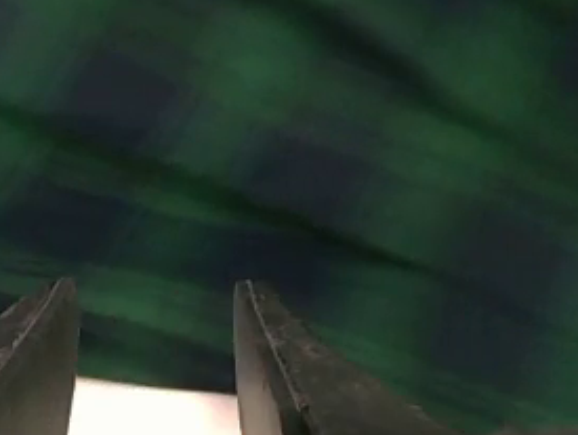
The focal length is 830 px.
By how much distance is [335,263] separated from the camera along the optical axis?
336mm

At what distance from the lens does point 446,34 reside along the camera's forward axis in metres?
0.340

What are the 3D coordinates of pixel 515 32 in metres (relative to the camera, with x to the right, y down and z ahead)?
(0.091, -0.075, 0.345)

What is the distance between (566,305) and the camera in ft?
1.093

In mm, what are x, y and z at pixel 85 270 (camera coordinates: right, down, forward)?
(-83, 22, 330)

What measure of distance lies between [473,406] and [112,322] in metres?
0.143

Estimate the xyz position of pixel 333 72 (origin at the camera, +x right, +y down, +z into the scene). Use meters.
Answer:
(0.017, -0.058, 0.334)

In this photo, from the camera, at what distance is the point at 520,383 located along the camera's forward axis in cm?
32.8

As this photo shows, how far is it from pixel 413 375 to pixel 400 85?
0.114 m

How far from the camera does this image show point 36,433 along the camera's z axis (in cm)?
10.9

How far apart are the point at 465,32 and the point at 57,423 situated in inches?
10.31

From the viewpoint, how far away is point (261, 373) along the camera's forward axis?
4.05 inches

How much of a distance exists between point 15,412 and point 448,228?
0.260 m

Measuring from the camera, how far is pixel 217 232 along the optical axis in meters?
0.336

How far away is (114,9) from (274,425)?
27.9 centimetres

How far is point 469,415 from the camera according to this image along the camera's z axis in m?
0.324

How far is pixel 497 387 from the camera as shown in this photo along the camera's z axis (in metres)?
0.328

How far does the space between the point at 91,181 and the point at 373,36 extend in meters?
0.128
